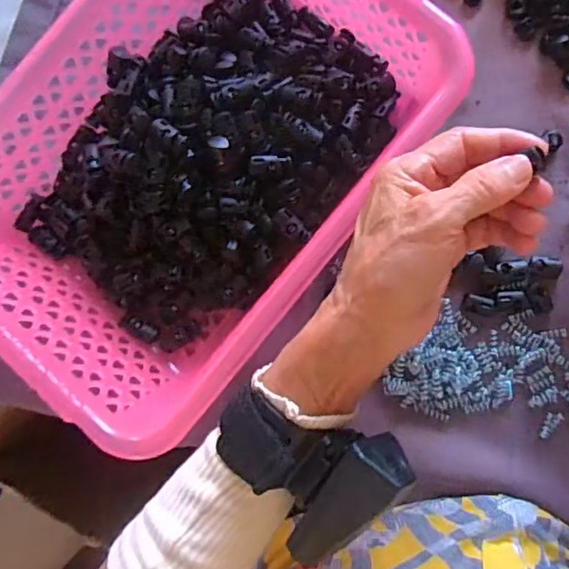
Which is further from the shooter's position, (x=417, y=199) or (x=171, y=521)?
(x=171, y=521)

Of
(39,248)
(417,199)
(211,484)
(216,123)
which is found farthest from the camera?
(39,248)

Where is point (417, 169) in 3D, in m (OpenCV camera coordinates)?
(0.064, -0.055, 0.248)

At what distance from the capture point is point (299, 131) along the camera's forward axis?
0.329 metres

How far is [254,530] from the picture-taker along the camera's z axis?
0.964 ft

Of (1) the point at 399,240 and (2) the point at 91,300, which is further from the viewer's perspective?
(2) the point at 91,300

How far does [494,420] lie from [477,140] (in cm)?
19.7

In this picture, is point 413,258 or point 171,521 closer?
point 413,258

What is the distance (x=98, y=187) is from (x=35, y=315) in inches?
3.49

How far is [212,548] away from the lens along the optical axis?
286 millimetres

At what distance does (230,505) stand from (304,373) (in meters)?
0.074

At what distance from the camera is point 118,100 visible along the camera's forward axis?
36.2cm

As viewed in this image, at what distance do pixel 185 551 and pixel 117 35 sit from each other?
30.3cm

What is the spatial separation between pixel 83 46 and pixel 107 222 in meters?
0.114

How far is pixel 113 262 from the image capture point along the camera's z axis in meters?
0.394

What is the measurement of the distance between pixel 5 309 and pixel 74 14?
18.2cm

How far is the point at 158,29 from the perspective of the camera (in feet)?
1.199

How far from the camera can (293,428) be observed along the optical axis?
0.875ft

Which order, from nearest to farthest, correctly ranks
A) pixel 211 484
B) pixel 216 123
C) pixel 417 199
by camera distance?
1. pixel 417 199
2. pixel 211 484
3. pixel 216 123

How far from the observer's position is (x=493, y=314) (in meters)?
0.347

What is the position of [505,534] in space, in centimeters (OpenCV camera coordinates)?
(13.3, 14.7, 32.6)

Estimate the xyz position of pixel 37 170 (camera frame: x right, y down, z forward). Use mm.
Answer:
(-167, -81, 391)

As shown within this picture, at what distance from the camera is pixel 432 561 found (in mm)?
321
